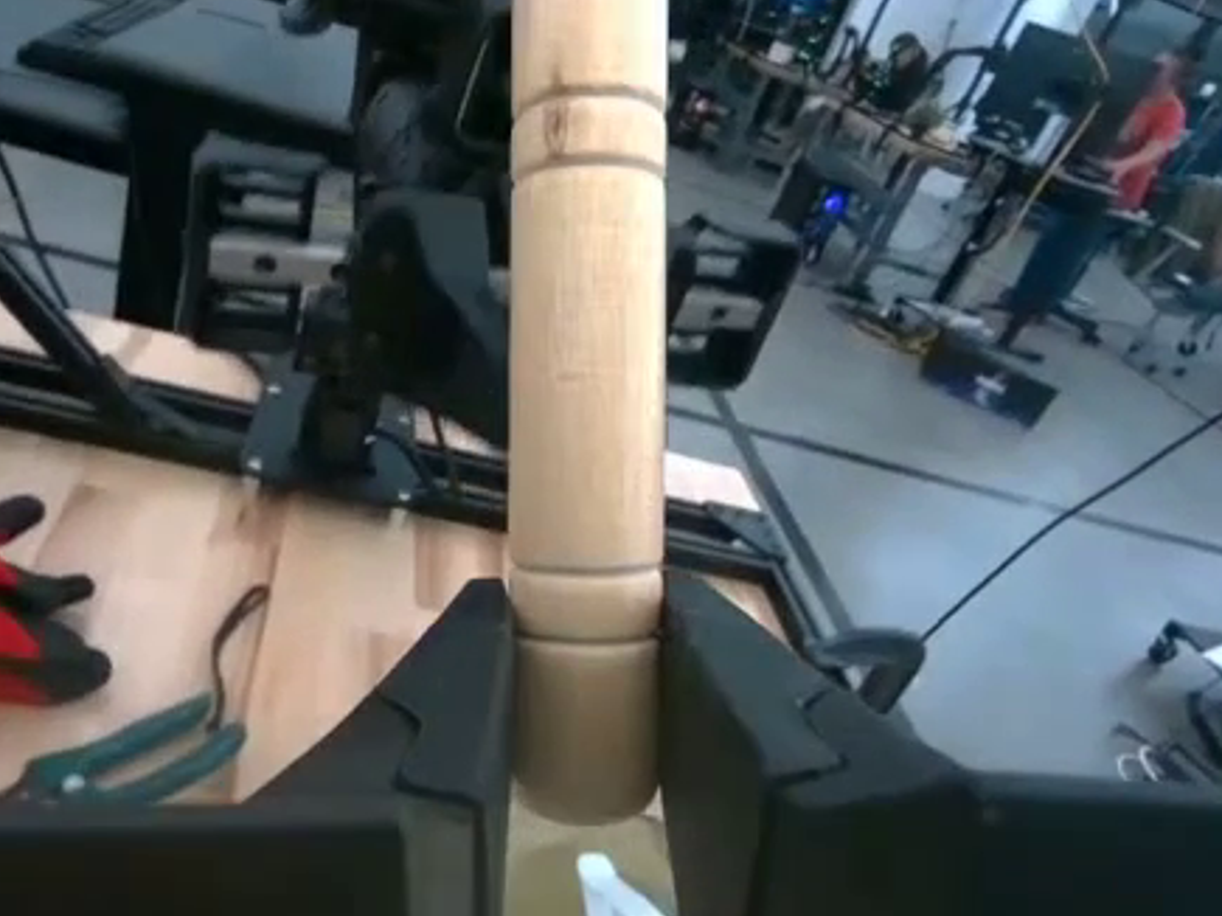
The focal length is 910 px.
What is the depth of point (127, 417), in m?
0.632
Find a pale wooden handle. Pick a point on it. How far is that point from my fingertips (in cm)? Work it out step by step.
Where the fingertips would meet: pixel (569, 615), depth ≈ 10.9 cm
Pale wooden handle: pixel (591, 1), depth ≈ 9.7 cm
Forward = object depth − fingertip depth = 9.7 − 10.9 = -1.2 cm
Right of the fingertips ≈ 0.1 cm
Down from the fingertips ≈ -6.7 cm
Straight-line distance = √(forward² + right² + down²) = √((-1.2)² + 0.1² + (-6.7)²) = 6.8 cm
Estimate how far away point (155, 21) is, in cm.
112.2
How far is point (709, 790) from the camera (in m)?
0.075
